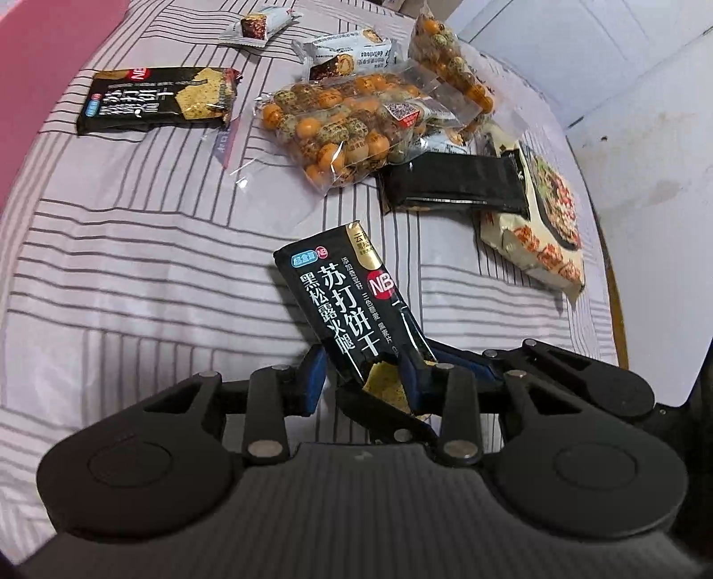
What's the depth to the surface at (146,193) in cm?
16.2

Estimate depth: the spot at pixel (544,232). In cm, please.
25.5

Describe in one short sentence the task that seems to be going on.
A gripper seems to be picking up a packaged snack from a cloth-covered surface.

Out of the black flat pack at pixel (455,183) and the surface at (617,111), which is closer in?
black flat pack at pixel (455,183)

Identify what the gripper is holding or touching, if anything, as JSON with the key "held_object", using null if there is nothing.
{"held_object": "black snack packet with white Chinese text"}

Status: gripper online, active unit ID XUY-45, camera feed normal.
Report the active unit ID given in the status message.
XUY-45

How far is the black flat pack at pixel (455,183) located from the spot at pixel (544,232) in cm?
9.5

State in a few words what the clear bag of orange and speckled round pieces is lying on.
On a striped cloth

